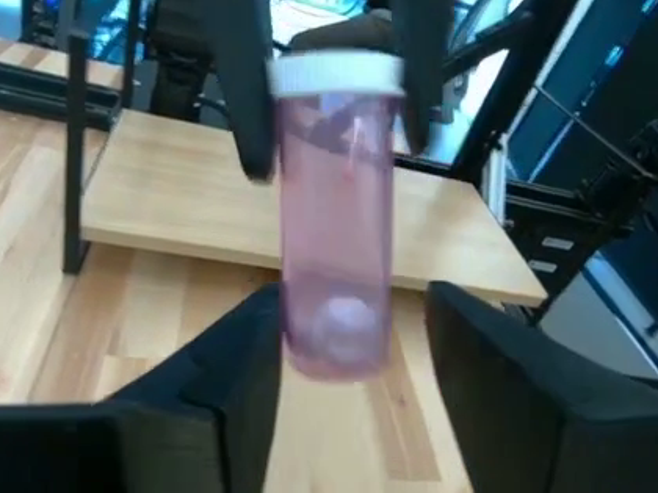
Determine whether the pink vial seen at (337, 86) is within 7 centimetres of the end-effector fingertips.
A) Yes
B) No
A
